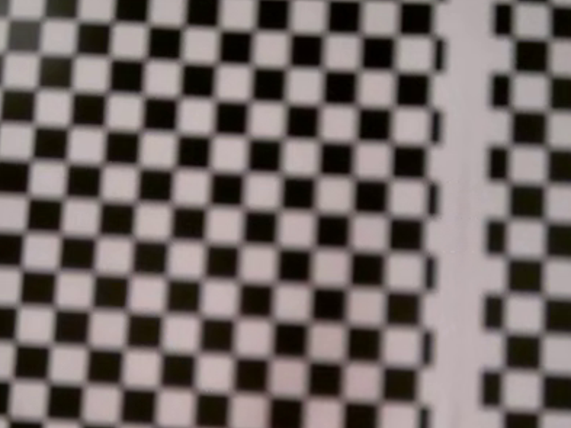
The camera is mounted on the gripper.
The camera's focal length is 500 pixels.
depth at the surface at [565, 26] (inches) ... 3.7
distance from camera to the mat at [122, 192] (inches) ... 3.6
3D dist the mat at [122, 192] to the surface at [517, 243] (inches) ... 2.8
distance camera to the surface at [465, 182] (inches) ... 3.5
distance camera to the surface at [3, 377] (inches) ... 3.5
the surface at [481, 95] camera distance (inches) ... 3.6
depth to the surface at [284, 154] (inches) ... 3.6
